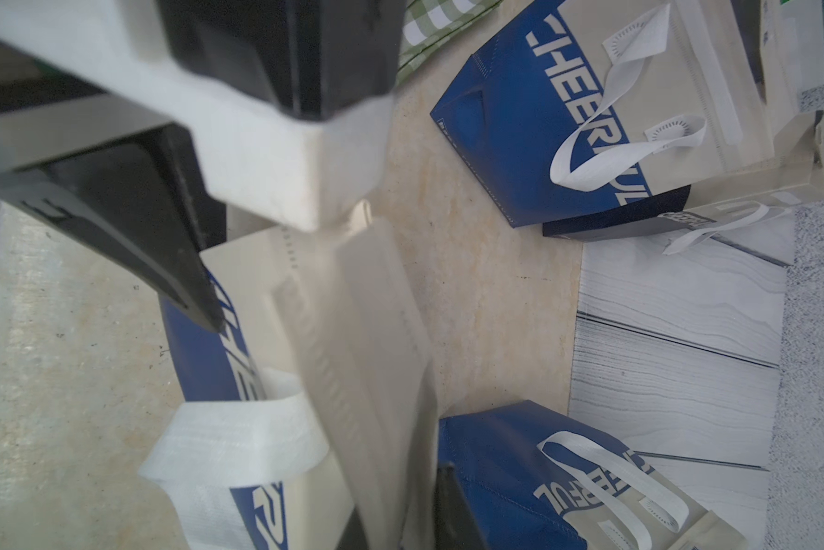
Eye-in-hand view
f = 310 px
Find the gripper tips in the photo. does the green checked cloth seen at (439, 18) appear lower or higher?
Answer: higher
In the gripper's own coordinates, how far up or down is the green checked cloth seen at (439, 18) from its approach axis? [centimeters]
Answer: 19.3 cm up
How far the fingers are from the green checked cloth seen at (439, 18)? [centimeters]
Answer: 43.9 cm
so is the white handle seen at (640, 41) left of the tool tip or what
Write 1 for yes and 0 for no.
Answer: 0
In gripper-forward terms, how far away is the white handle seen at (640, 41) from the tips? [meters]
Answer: 0.205 m
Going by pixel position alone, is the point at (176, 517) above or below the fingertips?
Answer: below
